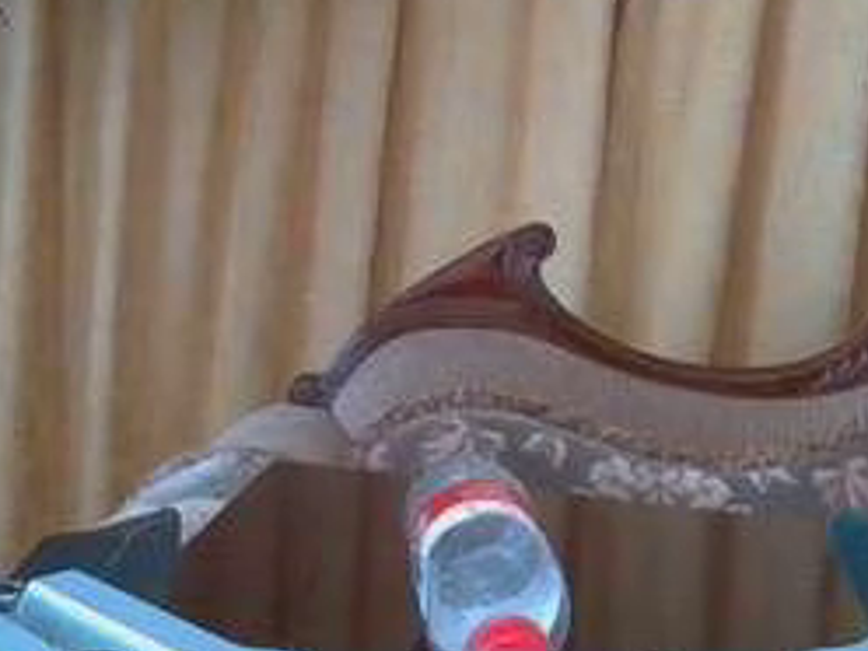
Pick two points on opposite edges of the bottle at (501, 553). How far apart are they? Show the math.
Actual size ≈ 6.0 cm
Edges: (414, 566), (552, 547)
Size in the image = √((552 - 414)² + (566 - 547)²) = 139 px
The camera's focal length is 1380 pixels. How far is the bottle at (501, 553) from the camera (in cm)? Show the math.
Depth = focal length × actual size / size in the image = 1380 × 6.0 / 139 = 59.6 cm
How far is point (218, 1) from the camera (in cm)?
259.4
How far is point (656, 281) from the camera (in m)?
2.545
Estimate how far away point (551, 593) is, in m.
0.580
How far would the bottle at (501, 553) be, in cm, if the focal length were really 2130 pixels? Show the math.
Depth = focal length × actual size / size in the image = 2130 × 6.0 / 139 = 91.9 cm
